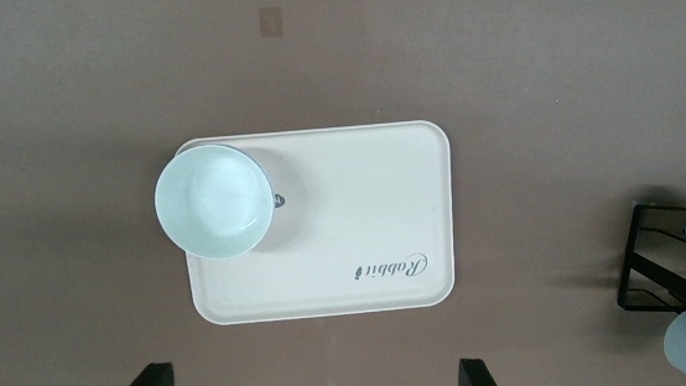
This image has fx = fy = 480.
Any idea how wide the bowl is?
a: 221 millimetres b: 123 millimetres
Answer: b
what is distance between the tray at (358, 208) and the bowl at (212, 201)
a: 247 millimetres b: 163 millimetres
Answer: b
Give me the depth of the bowl.
a: 527 millimetres b: 249 millimetres c: 117 millimetres
Answer: a
Find the depth of the tray.
a: 2138 millimetres b: 1085 millimetres c: 550 millimetres d: 279 millimetres
Answer: c
